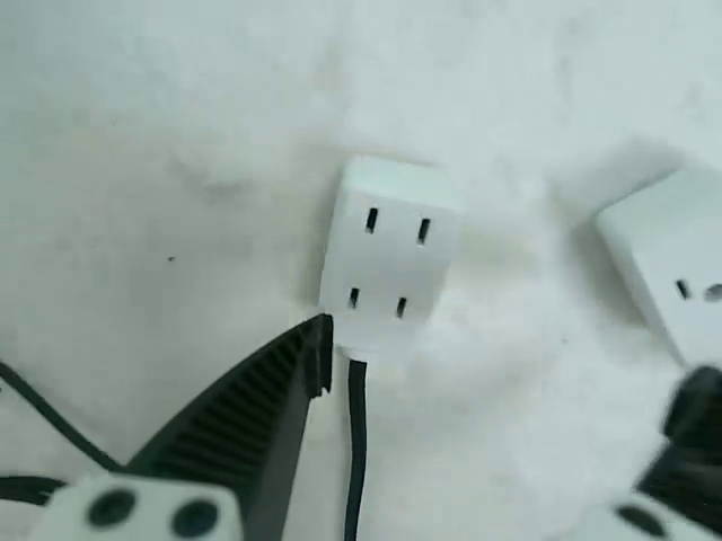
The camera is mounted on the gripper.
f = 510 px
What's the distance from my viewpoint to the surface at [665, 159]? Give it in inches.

5.1 inches

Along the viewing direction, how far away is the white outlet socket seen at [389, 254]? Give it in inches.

5.5 inches

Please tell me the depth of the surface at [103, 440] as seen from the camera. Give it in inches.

7.7 inches

